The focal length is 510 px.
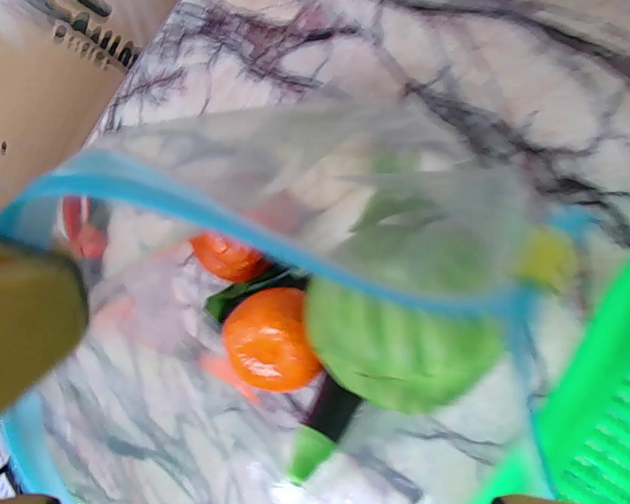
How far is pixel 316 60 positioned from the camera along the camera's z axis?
1.313ft

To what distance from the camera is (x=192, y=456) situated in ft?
1.255

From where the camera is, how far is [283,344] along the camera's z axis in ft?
0.869

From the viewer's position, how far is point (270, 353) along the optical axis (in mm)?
267

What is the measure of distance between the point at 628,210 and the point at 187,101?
1.262ft

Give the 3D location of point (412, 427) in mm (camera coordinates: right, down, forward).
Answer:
(65, 115, 317)

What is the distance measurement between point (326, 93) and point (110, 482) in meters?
0.398

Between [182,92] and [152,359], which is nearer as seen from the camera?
[152,359]

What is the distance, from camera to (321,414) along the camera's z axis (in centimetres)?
25.0

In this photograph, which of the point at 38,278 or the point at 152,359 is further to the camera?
the point at 152,359

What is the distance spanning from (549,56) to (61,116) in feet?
1.707

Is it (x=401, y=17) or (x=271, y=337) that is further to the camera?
(x=401, y=17)

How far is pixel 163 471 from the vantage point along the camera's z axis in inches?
15.39

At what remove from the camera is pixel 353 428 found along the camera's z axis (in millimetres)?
333

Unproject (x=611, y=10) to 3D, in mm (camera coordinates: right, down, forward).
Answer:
(231, -180, 300)

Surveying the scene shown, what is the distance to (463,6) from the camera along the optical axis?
0.354m

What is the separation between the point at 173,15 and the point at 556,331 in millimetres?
473

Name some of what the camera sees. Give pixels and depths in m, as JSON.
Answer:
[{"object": "green cabbage", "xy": [402, 350], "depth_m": 0.194}, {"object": "dark eggplant", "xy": [335, 411], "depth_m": 0.251}]
